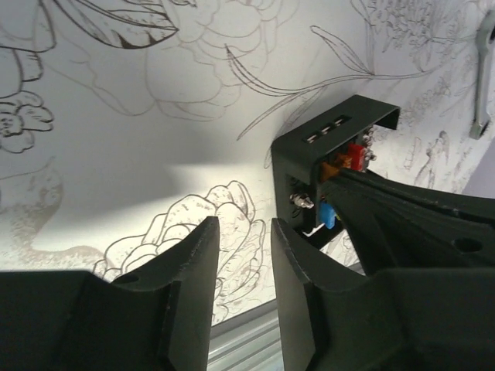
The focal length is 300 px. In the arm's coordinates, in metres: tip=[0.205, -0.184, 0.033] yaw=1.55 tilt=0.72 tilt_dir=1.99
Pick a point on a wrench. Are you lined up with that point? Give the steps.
Wrench: pixel (480, 108)
Where the gripper would land if lowered straight down: (203, 195)
Error right in the image ≈ 0.431 m
Error up in the image ≈ -0.043 m, after correcting for the viewing angle (in raw pixels, the point is above the landing spot)
Image right, in the arm's axes = (cos(yaw), sin(yaw)) = (cos(1.55), sin(1.55)) = (0.021, 1.000)
Image up, in the arm's axes = (-sin(yaw), cos(yaw)) = (-1.000, 0.021)
Move = error right × image right + error up × image up = 0.431 × (0.021, 1.000) + (-0.043) × (-1.000, 0.021) = (0.052, 0.430) m
Goal = tip + move = (0.205, -0.184) + (0.052, 0.430) = (0.257, 0.246) m
Distance to move = √(0.052² + 0.430²) = 0.433 m
Lined up (within 0.02 m)? 0.433 ≥ 0.02, so no
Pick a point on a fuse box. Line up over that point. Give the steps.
Fuse box: pixel (334, 141)
Where the gripper would land if lowered straight down: (203, 195)
Error right in the image ≈ 0.073 m
Error up in the image ≈ 0.022 m
Image right, in the arm's axes = (cos(yaw), sin(yaw)) = (cos(1.55), sin(1.55)) = (0.021, 1.000)
Image up, in the arm's axes = (-sin(yaw), cos(yaw)) = (-1.000, 0.021)
Move = error right × image right + error up × image up = 0.073 × (0.021, 1.000) + 0.022 × (-1.000, 0.021) = (-0.020, 0.073) m
Goal = tip + move = (0.205, -0.184) + (-0.020, 0.073) = (0.185, -0.111) m
Distance to move = √((-0.020)² + 0.073²) = 0.076 m
Already lined up (within 0.02 m)? 0.076 ≥ 0.02, so no
